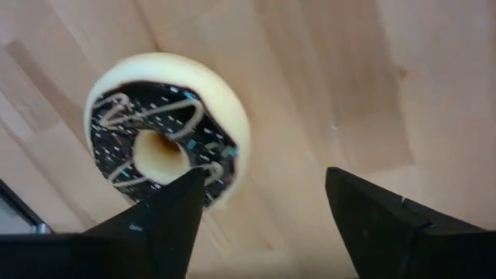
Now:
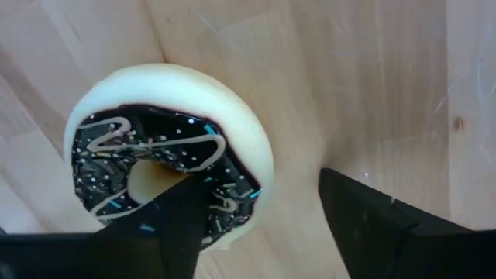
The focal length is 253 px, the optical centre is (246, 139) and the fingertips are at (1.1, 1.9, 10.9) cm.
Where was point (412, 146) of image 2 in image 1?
[368, 96]
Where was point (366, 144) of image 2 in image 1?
[329, 98]
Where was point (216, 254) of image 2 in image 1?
[215, 214]
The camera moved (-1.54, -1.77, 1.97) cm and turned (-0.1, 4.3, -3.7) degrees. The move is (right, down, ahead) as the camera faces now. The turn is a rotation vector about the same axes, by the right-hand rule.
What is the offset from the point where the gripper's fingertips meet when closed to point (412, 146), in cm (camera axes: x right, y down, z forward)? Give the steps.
Same point in image 1: (368, 96)
Lens distortion: small
Corrected for the turn = (368, 96) rotated by (0.1, -4.3, 3.7) degrees = (348, 104)
Parallax in x = 348 - 412 = -64 px
Pixels from centre = 348 - 246 = 102 px
Depth = (focal length * move right - pixels from centre * move ahead) / parallax = (253 * (-1.54) - 102 * 1.97) / (-64) = (-389.62 - 200.94) / (-64) = -590.56 / (-64) = 9.2 cm
Right of the camera = (x - centre x) * depth / focal length = (412 - 246) * 9.2 / 253 = 6.0 cm
Down from the camera = (y - centre y) * depth / focal length = (146 - 139) * 9.2 / 253 = 0.3 cm
From the fingertips = (right, down, depth) - fingertips = (6.0, 0.3, 9.2) - (1.1, 1.9, 10.9) = (4.9, -1.6, -1.7) cm
If I closed now, would that point be between the fingertips? no
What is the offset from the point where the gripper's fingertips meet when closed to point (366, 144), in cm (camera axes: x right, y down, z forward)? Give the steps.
Same point in image 1: (329, 98)
Lens distortion: small
Corrected for the turn = (329, 98) rotated by (0.1, -4.3, 3.7) degrees = (311, 103)
Parallax in x = 311 - 366 = -55 px
Pixels from centre = 311 - 246 = 65 px
Depth = (focal length * move right - pixels from centre * move ahead) / parallax = (253 * (-1.54) - 65 * 1.97) / (-55) = (-389.62 - 128.05) / (-55) = -517.67 / (-55) = 9.4 cm
Right of the camera = (x - centre x) * depth / focal length = (366 - 246) * 9.4 / 253 = 4.5 cm
Down from the camera = (y - centre y) * depth / focal length = (144 - 139) * 9.4 / 253 = 0.2 cm
From the fingertips = (right, down, depth) - fingertips = (4.5, 0.2, 9.4) - (1.1, 1.9, 10.9) = (3.4, -1.7, -1.5) cm
If I closed now, would that point be between the fingertips? no
